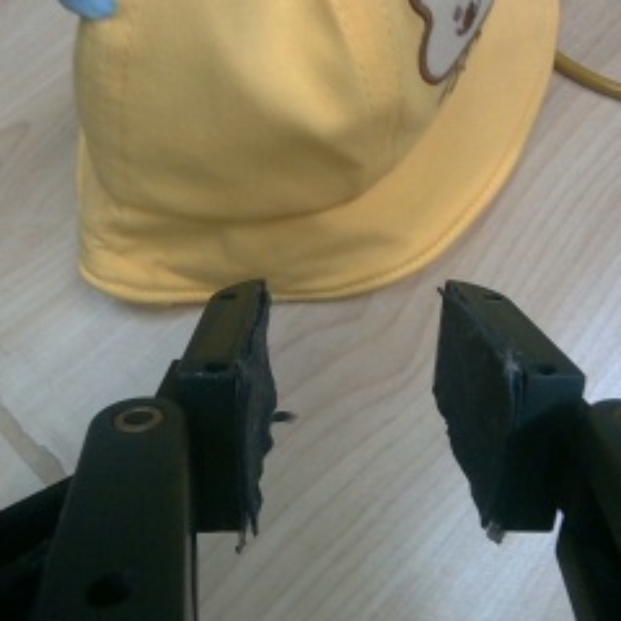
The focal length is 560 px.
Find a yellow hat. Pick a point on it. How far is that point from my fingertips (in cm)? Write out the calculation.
Where the fingertips would meet: pixel (350, 348), depth ~ 11.4 cm
Yellow hat: pixel (309, 125), depth ~ 14.8 cm
Forward = object depth - fingertip depth = 14.8 - 11.4 = 3.4 cm
Right of the fingertips ~ -0.8 cm
Down from the fingertips ~ -5.7 cm
Distance = sqrt(forward**2 + right**2 + down**2) = sqrt(3.4**2 + (-0.8)**2 + (-5.7)**2) = 6.7 cm
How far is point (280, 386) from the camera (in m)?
0.204
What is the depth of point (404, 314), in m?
0.209
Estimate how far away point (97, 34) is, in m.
0.135
